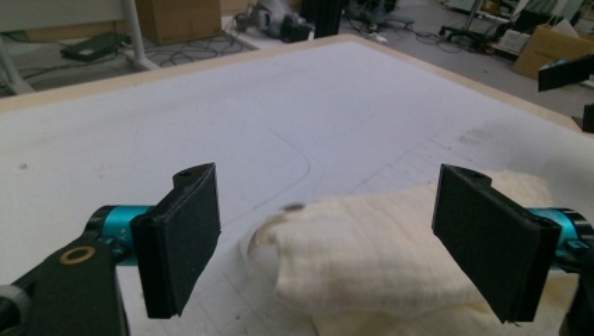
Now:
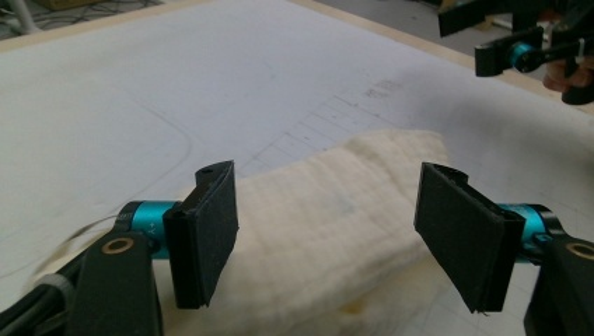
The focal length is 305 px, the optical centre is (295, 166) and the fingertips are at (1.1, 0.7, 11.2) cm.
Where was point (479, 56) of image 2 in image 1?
[587, 113]
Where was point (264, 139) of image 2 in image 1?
[369, 168]
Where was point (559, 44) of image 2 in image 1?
out of view
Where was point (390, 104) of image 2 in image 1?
[481, 151]
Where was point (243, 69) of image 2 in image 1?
[345, 107]
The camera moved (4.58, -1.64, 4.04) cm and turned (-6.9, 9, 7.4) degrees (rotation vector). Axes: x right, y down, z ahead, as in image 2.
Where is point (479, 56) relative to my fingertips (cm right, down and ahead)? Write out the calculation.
In image 1: (587, 113)
Lens distortion: small
Corrected for the turn = (587, 113) rotated by (6.9, -9, -7.4) degrees = (504, 52)
Parallax in x = 504 − 479 = 25 px
Pixels from centre = 504 − 295 = 209 px
Depth = (focal length × move right − pixels from centre × move ahead) / parallax = (305 × 4.58 − 209 × 4.04) / 25 = (1396.9 − 844.36) / 25 = 552.54 / 25 = 22.1 cm
Right of the camera ≈ 13.5 cm
Down from the camera ≈ -8.1 cm
Offset = (right, down, depth) − fingertips = (13.5, -8.1, 22.1) − (1.1, 0.7, 11.2) = (12.4, -8.8, 10.9) cm
Between the fingers? no
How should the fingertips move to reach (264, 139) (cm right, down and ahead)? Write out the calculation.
In image 1: (369, 168)
Lens distortion: small
Corrected for the turn = (369, 168) rotated by (6.9, -9, -7.4) degrees = (318, 125)
Parallax in x = 318 − 264 = 54 px
Pixels from centre = 318 − 295 = 23 px
Depth = (focal length × move right − pixels from centre × move ahead) / parallax = (305 × 4.58 − 23 × 4.04) / 54 = (1396.9 − 92.92) / 54 = 1303.98 / 54 = 24.1 cm
Right of the camera = (x − centre x) × depth / focal length = (264 − 295) × 24.1 / 305 = -2.4 cm
Down from the camera = (y − centre y) × depth / focal length = (139 − 166) × 24.1 / 305 = -2.1 cm
Offset = (right, down, depth) − fingertips = (-2.4, -2.1, 24.1) − (1.1, 0.7, 11.2) = (-3.5, -2.8, 12.9) cm
Between the fingers? no
